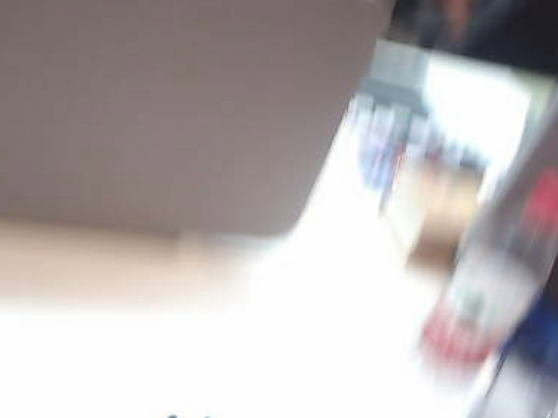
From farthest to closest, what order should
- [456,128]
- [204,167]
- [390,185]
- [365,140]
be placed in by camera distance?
1. [456,128]
2. [365,140]
3. [390,185]
4. [204,167]

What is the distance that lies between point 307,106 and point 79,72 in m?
0.198

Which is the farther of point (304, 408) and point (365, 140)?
point (365, 140)

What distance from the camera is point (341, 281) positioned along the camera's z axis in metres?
0.760

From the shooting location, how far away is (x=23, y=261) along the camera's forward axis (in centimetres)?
63.5

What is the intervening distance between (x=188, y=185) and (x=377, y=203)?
0.362 meters

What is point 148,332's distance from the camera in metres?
0.610

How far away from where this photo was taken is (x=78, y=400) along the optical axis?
20.90 inches

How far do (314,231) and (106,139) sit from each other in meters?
0.319

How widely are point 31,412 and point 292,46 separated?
35.4 centimetres

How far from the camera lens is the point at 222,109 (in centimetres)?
59.0

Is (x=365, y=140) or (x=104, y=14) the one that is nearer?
(x=104, y=14)

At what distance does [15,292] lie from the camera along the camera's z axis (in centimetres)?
60.1

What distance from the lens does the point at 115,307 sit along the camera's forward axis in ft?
2.045

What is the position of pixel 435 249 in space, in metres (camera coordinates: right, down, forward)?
(0.181, 0.046, 0.795)

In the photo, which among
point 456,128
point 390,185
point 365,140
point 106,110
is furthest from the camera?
point 456,128

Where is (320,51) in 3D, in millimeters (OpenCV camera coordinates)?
(35, -134, 572)

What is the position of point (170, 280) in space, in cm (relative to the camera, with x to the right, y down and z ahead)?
(-10.8, 7.1, 67.4)

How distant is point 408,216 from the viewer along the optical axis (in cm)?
82.9

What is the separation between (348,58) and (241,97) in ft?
0.323

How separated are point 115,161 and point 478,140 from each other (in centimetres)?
63.0

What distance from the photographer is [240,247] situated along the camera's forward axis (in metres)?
0.703

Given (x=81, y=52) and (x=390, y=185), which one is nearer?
(x=81, y=52)
